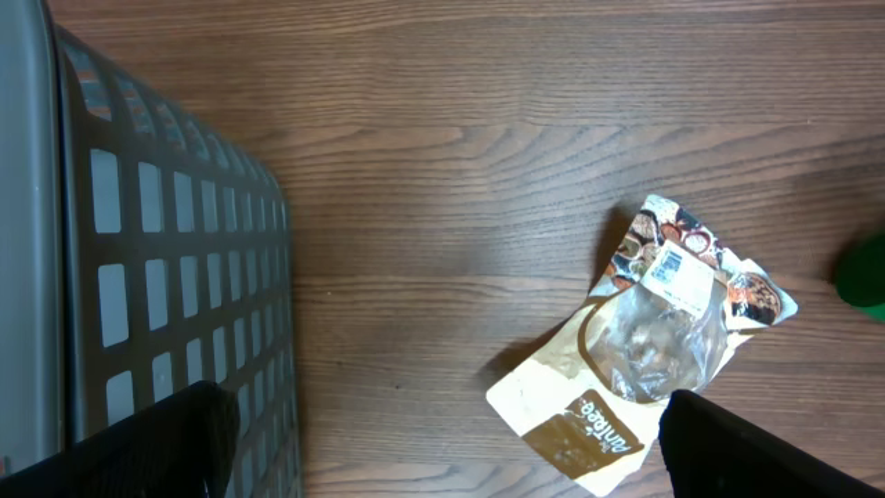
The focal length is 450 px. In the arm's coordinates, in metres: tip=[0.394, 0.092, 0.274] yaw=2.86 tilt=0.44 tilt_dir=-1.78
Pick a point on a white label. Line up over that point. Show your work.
White label: pixel (678, 277)
Spot straight below the gripper: (454, 284)
Offset right in the image ≈ 0.161 m
Offset up in the image ≈ 0.012 m
Image right, in the arm's axes = (cos(yaw), sin(yaw)) = (cos(2.86), sin(2.86)) = (-0.961, 0.278)
Image up, in the arm's axes = (-sin(yaw), cos(yaw)) = (-0.278, -0.961)
Move = offset right × image right + offset up × image up = 0.161 × (-0.961, 0.278) + 0.012 × (-0.278, -0.961) = (-0.158, 0.033) m
Goal = tip + move = (0.394, 0.092) + (-0.158, 0.033) = (0.236, 0.125) m
Distance to move = √((-0.158)² + 0.033²) = 0.161 m
Lined up before the move (within 0.02 m)? 0.161 ≥ 0.02, so no
